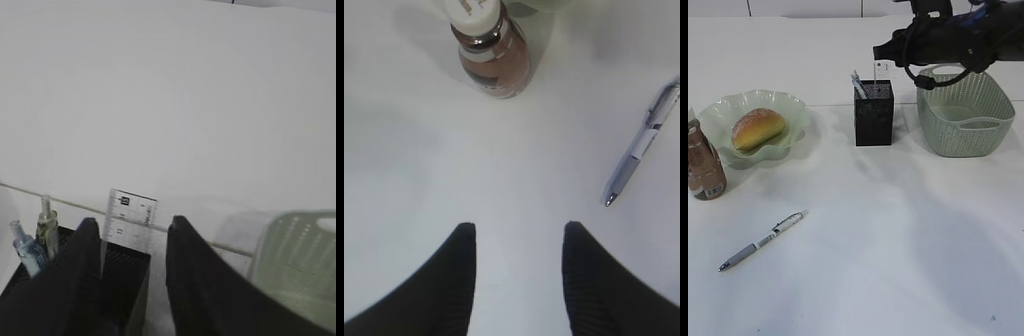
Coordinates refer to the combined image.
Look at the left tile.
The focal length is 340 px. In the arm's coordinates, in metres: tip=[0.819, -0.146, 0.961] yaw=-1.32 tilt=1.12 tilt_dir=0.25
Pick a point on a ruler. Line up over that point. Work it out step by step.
Ruler: pixel (131, 218)
Going straight down, the gripper lands at: (130, 303)
Gap right in the image ≈ 0.001 m
Gap up in the image ≈ 0.041 m
Image right, in the arm's axes = (cos(yaw), sin(yaw)) = (cos(-1.32), sin(-1.32)) = (0.248, -0.969)
Image up, in the arm's axes = (-sin(yaw), cos(yaw)) = (0.969, 0.248)
Move = gap right × image right + gap up × image up = 0.001 × (0.248, -0.969) + 0.041 × (0.969, 0.248) = (0.040, 0.009) m
New position = tip + move = (0.819, -0.146) + (0.040, 0.009) = (0.859, -0.137) m
Length of the move = √(0.040² + 0.009²) = 0.041 m
Lined up already (within 0.02 m)? 0.041 ≥ 0.02, so no
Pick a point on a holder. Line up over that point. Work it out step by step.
Holder: pixel (127, 279)
Going straight down, the gripper lands at: (130, 303)
Gap right in the image ≈ -0.002 m
Gap up in the image ≈ 0.013 m
Image right, in the arm's axes = (cos(yaw), sin(yaw)) = (cos(-1.32), sin(-1.32)) = (0.248, -0.969)
Image up, in the arm's axes = (-sin(yaw), cos(yaw)) = (0.969, 0.248)
Move = gap right × image right + gap up × image up = -0.002 × (0.248, -0.969) + 0.013 × (0.969, 0.248) = (0.012, 0.005) m
New position = tip + move = (0.819, -0.146) + (0.012, 0.005) = (0.831, -0.141) m
Length of the move = √(0.012² + 0.005²) = 0.013 m
Lined up already (within 0.02 m)? 0.013 < 0.02, so yes
